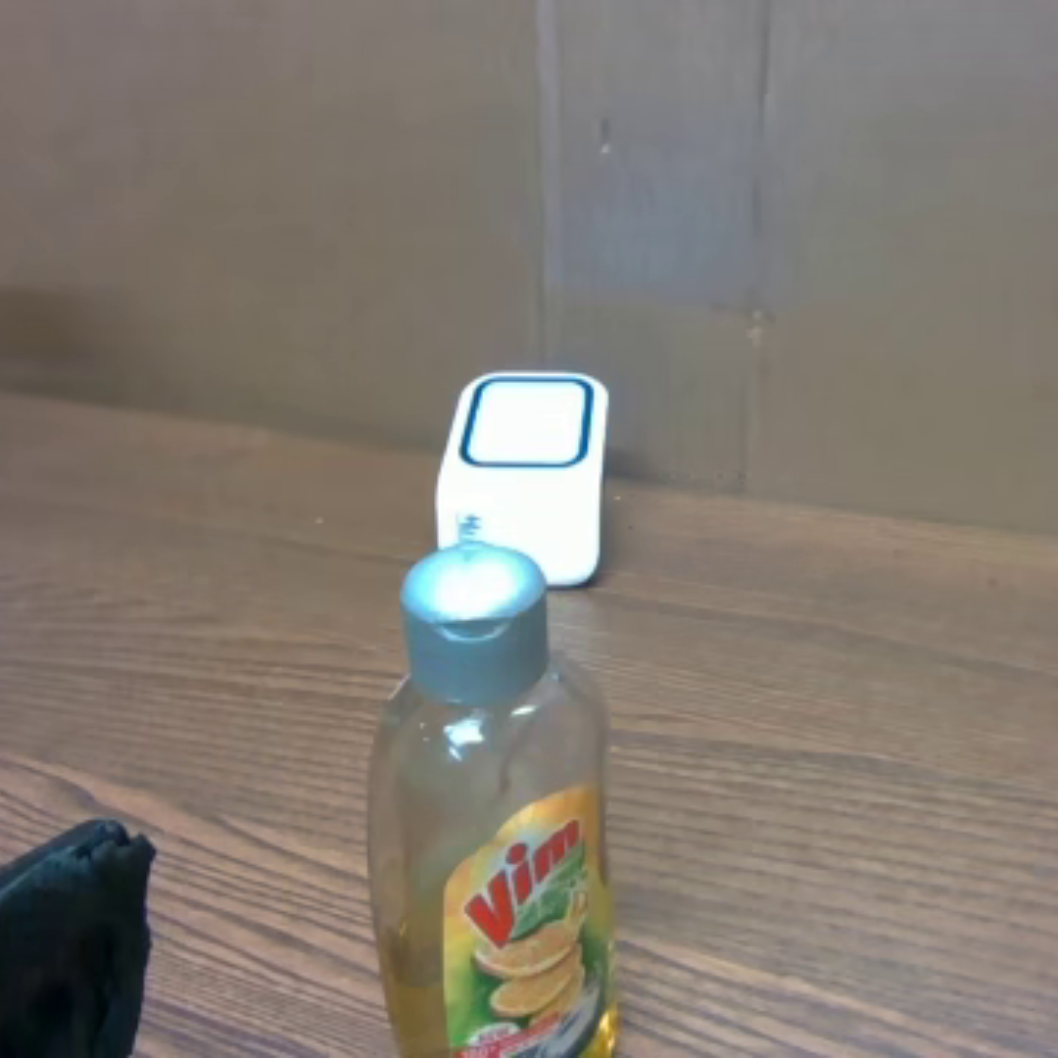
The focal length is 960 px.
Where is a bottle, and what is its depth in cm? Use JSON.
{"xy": [492, 886], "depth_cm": 22.0}
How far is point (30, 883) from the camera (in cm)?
7.8
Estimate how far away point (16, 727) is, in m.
0.42
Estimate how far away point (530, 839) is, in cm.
21.9
